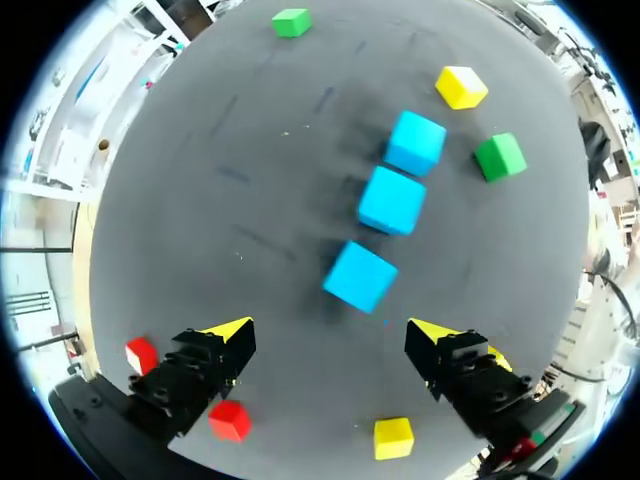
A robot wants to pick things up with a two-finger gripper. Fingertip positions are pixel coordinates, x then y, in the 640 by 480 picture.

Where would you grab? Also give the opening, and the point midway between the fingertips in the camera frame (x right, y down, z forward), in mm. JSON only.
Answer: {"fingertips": [[374, 135], [443, 166]], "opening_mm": 55, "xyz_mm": [57, -67, 131]}

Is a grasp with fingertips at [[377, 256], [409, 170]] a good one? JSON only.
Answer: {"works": false, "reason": "blocked"}

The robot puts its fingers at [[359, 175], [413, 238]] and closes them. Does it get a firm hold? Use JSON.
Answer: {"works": true}

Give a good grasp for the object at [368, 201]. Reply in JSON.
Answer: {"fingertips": [[346, 190], [422, 223]]}

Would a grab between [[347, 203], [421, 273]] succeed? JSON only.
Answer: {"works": false, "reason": "slips"}

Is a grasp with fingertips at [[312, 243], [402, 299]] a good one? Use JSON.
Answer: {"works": true}

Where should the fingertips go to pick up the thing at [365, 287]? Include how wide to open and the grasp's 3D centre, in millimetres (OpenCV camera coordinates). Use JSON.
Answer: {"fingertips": [[322, 251], [392, 294]], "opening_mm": 54, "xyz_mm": [18, 19, 133]}

